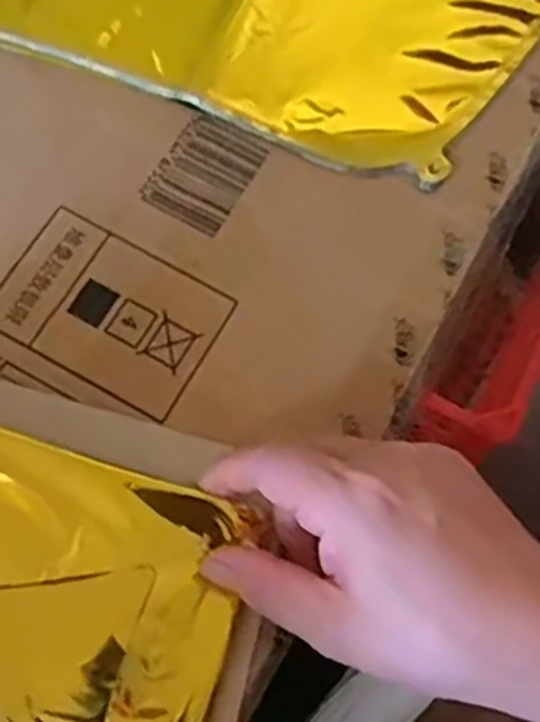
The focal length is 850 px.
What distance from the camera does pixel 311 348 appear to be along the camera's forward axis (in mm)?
367

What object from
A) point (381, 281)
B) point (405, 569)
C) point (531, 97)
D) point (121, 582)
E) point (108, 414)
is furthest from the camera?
point (531, 97)

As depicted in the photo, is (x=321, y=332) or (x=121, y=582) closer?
(x=121, y=582)

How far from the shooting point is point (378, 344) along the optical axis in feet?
1.21

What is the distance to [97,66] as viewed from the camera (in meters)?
0.41

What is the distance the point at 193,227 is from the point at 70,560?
157 millimetres

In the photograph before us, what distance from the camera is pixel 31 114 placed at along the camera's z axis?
1.279 ft

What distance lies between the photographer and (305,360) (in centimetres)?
36.3

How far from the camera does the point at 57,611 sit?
294 millimetres

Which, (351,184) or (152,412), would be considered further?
(351,184)

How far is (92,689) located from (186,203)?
210 mm

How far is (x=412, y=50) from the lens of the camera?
429mm

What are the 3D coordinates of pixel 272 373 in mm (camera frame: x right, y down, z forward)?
(1, 6, 359)

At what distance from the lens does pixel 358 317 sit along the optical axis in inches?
14.73

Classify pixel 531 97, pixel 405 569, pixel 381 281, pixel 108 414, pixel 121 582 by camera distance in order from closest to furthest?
pixel 405 569 < pixel 121 582 < pixel 108 414 < pixel 381 281 < pixel 531 97

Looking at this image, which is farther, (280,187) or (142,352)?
(280,187)

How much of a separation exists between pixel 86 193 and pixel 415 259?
148 millimetres

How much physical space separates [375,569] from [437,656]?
3.2cm

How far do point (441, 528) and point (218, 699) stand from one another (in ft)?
0.36

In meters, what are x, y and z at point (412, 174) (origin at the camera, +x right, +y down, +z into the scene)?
(0.065, -0.085, 0.406)

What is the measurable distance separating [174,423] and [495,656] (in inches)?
5.95

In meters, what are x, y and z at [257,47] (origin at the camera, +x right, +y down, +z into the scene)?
(-0.007, -0.152, 0.429)

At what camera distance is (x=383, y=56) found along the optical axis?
428mm
